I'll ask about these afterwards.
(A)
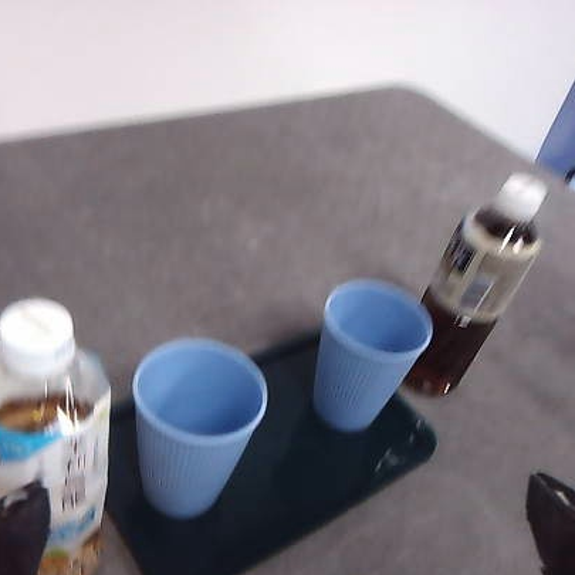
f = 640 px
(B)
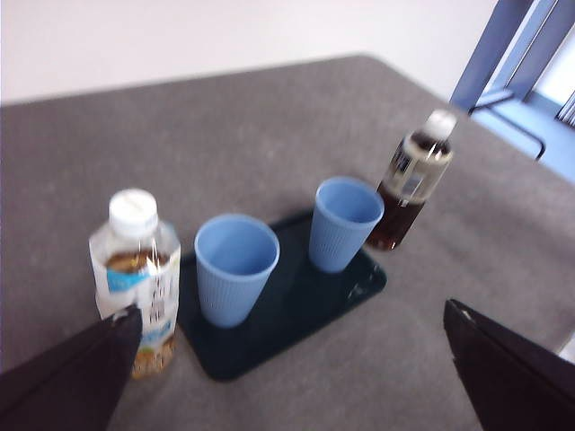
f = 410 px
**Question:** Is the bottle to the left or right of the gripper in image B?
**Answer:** right

